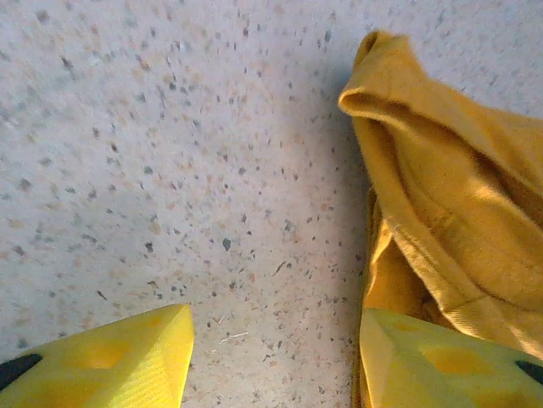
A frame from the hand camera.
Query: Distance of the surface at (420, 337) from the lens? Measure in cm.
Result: Approximately 7.1 cm.
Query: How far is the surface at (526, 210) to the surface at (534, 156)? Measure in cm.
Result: Approximately 4.1 cm.
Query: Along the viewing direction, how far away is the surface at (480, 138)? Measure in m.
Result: Approximately 0.141 m.
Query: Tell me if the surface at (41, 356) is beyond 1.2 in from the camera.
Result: Yes.
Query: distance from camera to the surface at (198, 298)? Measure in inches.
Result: Approximately 4.7 in.
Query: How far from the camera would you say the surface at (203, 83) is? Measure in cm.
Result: Approximately 12.5 cm.
